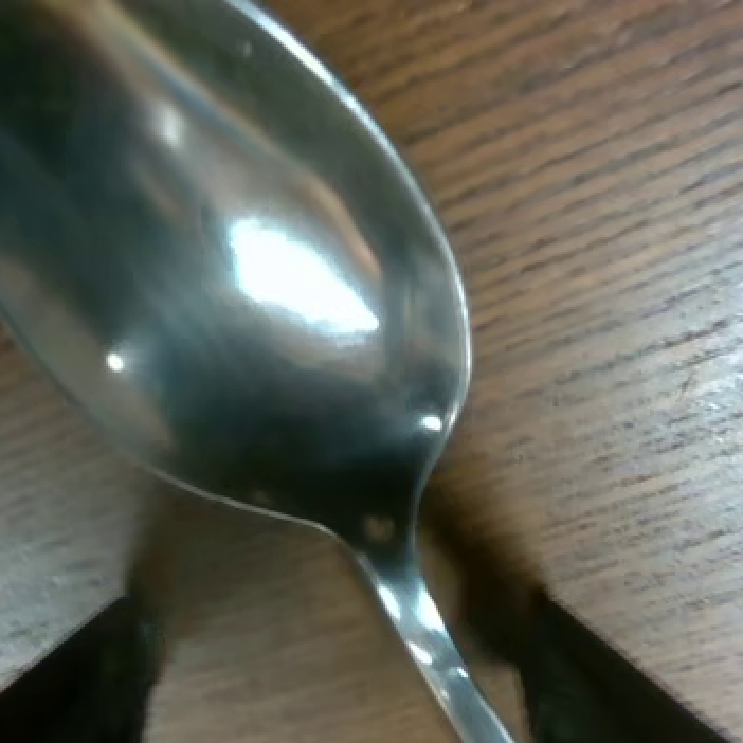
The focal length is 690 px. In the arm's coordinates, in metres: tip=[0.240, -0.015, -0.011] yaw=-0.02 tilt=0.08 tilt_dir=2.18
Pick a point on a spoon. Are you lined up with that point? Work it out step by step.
Spoon: at (178, 202)
Where the gripper would land: (329, 618)
Error right in the picture: about -0.016 m
Error up in the picture: about 0.058 m
Picture right, in the arm's axes = (cos(yaw), sin(yaw)) = (cos(-0.02), sin(-0.02)) = (1.000, -0.020)
Picture up, in the arm's axes = (-sin(yaw), cos(yaw)) = (0.020, 1.000)
Move = error right * picture right + error up * picture up = -0.016 * (1.000, -0.020) + 0.058 * (0.020, 1.000) = (-0.015, 0.058) m
New position = tip + move = (0.240, -0.015) + (-0.015, 0.058) = (0.225, 0.043) m
Length of the move = sqrt((-0.015)^2 + 0.058^2) = 0.060 m
Lined up (within 0.02 m)? 0.060 >= 0.02, so no
